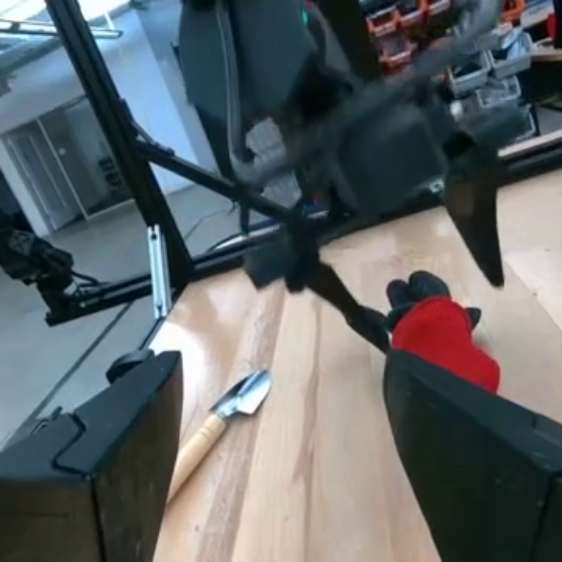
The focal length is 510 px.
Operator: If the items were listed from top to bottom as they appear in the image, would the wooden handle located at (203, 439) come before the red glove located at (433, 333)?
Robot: no
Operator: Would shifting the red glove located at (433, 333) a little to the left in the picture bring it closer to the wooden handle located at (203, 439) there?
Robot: yes
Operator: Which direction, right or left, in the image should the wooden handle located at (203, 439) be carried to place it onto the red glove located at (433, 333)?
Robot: right
